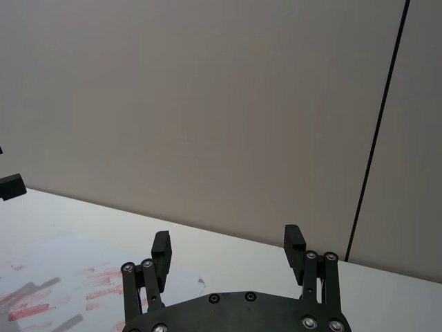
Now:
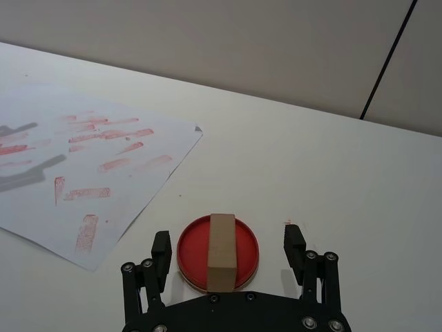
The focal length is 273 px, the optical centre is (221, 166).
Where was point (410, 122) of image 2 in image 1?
[392, 266]
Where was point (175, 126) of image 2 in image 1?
[182, 277]
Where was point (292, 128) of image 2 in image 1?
[286, 276]
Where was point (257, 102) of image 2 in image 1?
[254, 247]
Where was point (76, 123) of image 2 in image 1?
[94, 277]
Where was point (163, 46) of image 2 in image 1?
[172, 197]
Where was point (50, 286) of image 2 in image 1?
out of view
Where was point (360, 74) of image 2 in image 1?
[339, 225]
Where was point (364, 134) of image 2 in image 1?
[352, 280]
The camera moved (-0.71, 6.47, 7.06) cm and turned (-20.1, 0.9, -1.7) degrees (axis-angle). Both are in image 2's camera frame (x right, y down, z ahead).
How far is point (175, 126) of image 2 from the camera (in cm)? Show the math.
In image 1: (182, 277)
Lens distortion: small
Corrected for the turn = (182, 277) rotated by (20.1, -0.9, 1.7) degrees = (179, 175)
Parallax in y = 175 − 126 = 49 px
Pixels from centre = 175 − 166 = 9 px
Depth = (focal length × move down − pixels from centre × move ahead) / parallax = (273 × 6.47 − 9 × 7.06) / 49 = (1766.31 − 63.54) / 49 = 1702.77 / 49 = 34.8 cm
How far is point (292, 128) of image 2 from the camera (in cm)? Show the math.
In image 1: (286, 276)
Lens distortion: small
Corrected for the turn = (286, 276) rotated by (20.1, -0.9, 1.7) degrees = (275, 176)
Parallax in y = 176 − 128 = 48 px
Pixels from centre = 176 − 166 = 10 px
Depth = (focal length × move down − pixels from centre × move ahead) / parallax = (273 × 6.47 − 10 × 7.06) / 48 = (1766.31 − 70.6) / 48 = 1695.71 / 48 = 35.3 cm
